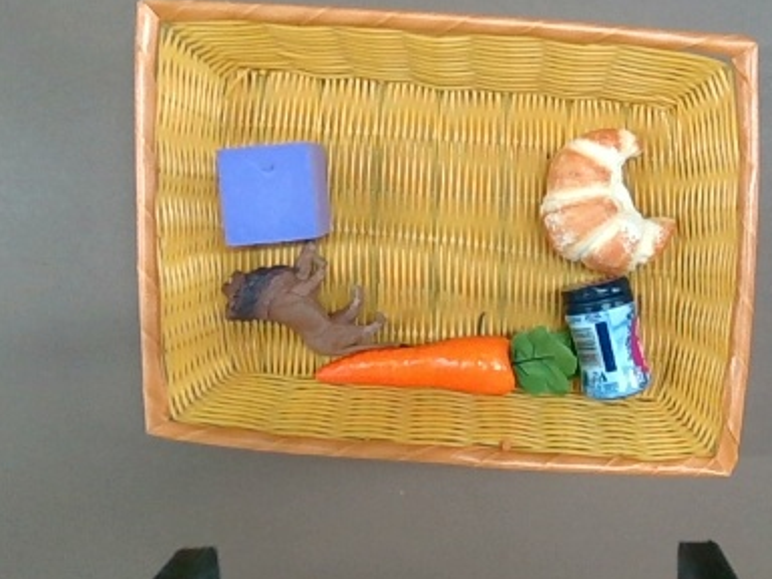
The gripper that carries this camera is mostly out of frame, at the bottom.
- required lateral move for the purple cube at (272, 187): Left
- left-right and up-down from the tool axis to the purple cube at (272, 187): 13.2 centimeters to the left / 7.5 centimeters up
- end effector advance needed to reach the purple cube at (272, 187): 34.1 centimeters
